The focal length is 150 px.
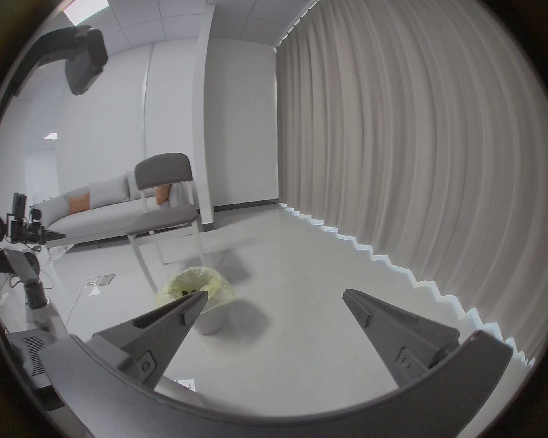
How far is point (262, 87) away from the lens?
1.885 m

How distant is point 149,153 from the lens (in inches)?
63.39

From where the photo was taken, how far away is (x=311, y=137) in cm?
154.5

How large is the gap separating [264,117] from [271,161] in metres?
0.731

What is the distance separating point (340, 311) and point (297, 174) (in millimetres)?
1631

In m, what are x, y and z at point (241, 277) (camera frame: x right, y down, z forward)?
(-0.205, 0.370, 0.899)

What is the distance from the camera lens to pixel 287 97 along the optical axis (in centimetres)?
174.4

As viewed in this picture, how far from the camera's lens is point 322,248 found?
119.3cm

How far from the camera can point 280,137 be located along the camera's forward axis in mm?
2165

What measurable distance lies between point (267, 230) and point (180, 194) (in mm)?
966

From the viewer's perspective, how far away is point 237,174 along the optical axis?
217.8 centimetres

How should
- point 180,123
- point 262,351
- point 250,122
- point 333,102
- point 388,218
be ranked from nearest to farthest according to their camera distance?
point 262,351 → point 388,218 → point 333,102 → point 180,123 → point 250,122

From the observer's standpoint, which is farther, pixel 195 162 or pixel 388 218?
pixel 195 162

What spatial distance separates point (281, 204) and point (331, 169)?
4.242ft

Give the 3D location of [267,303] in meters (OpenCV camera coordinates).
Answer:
(-0.030, 0.436, 0.704)

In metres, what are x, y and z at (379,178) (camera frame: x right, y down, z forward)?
(0.800, -0.312, 0.954)

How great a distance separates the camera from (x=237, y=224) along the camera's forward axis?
5.730 feet

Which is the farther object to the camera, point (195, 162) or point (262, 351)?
point (195, 162)

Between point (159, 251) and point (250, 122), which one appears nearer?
point (159, 251)

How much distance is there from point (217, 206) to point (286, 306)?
190.7cm

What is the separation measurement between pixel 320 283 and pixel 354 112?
4.360 ft

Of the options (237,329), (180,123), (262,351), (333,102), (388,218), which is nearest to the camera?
(262,351)

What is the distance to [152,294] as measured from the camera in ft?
2.282
